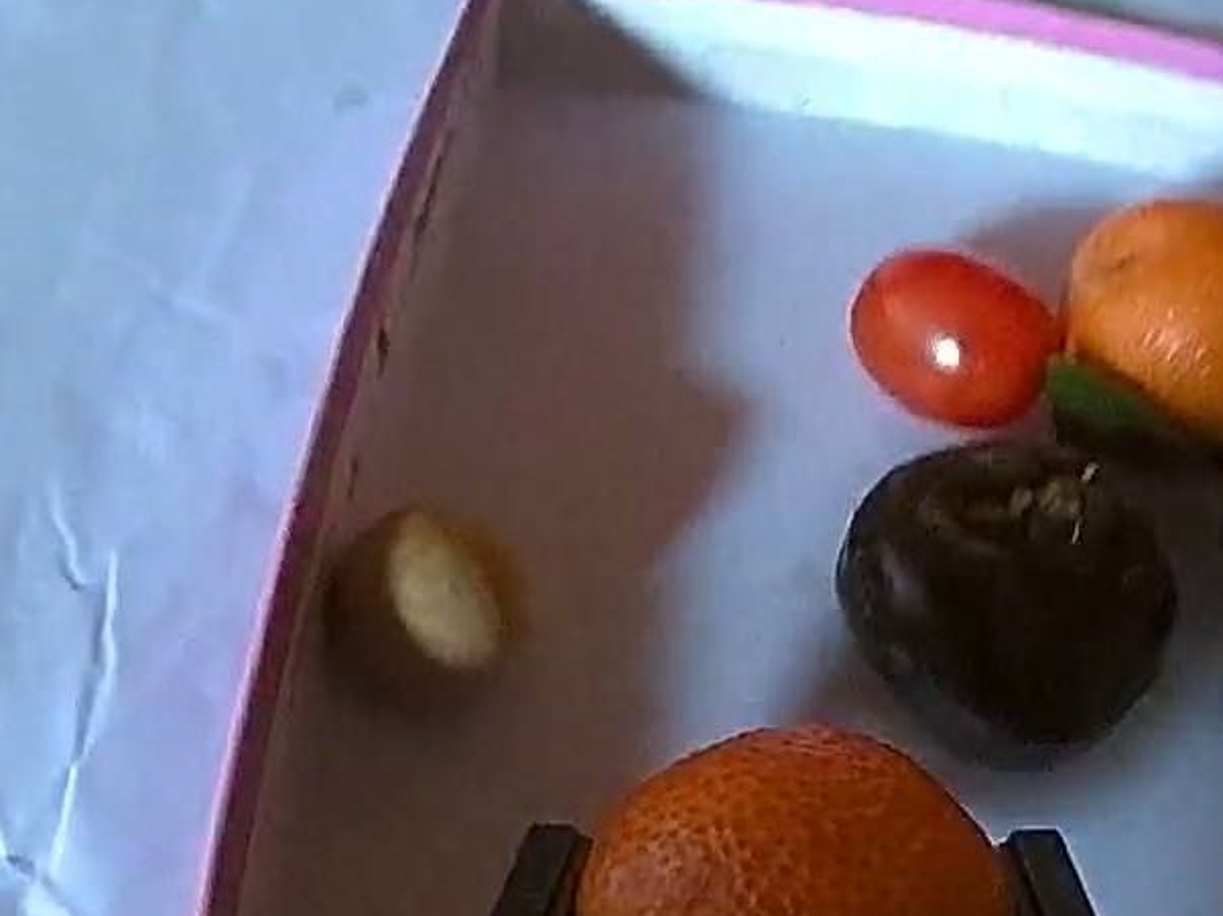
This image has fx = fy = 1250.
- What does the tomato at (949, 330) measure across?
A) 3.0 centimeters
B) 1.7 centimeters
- A) 3.0 centimeters
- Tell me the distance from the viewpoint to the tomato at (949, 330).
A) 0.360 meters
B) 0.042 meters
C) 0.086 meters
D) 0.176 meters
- D) 0.176 meters
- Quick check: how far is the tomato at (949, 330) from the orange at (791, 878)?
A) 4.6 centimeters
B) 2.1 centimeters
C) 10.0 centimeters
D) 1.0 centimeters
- C) 10.0 centimeters
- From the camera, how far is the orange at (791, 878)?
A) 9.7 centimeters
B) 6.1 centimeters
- A) 9.7 centimeters
